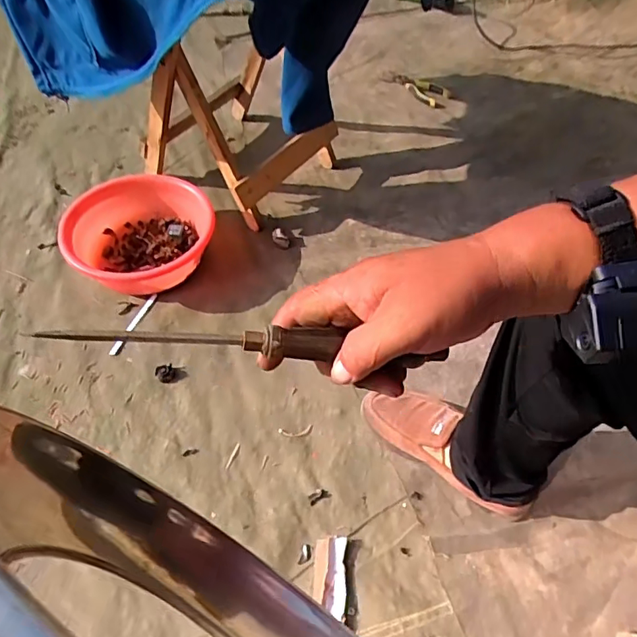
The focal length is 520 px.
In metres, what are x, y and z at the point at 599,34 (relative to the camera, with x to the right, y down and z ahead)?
(0.759, -0.768, 1.403)

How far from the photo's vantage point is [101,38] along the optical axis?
2.249 feet

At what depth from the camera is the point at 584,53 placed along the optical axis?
135.7cm

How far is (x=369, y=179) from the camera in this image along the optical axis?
1.12m

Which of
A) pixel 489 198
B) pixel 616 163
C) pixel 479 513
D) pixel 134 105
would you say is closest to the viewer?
pixel 479 513

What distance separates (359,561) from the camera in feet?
2.19

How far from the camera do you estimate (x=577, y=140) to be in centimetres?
119.4

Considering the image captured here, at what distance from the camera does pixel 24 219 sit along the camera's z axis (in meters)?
1.02

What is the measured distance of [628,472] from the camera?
73.3 centimetres

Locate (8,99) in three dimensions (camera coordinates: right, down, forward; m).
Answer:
(-0.741, -0.525, 1.242)

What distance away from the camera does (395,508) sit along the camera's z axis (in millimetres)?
697

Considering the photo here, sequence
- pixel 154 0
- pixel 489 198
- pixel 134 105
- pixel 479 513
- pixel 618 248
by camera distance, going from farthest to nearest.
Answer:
pixel 134 105 > pixel 489 198 > pixel 479 513 > pixel 154 0 > pixel 618 248

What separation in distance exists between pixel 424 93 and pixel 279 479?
1038mm

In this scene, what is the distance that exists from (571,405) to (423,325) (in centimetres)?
26.7

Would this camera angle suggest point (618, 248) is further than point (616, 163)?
No

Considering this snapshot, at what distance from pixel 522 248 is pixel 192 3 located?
1.703ft

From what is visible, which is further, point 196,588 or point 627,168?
point 627,168

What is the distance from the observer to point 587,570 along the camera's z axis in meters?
0.67

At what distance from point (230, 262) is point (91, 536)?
2.432 ft

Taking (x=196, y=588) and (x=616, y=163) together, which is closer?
(x=196, y=588)

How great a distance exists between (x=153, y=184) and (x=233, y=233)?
16.8cm

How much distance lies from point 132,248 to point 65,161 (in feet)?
1.14

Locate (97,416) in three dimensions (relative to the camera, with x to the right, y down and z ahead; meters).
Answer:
(-0.332, 0.147, 0.778)
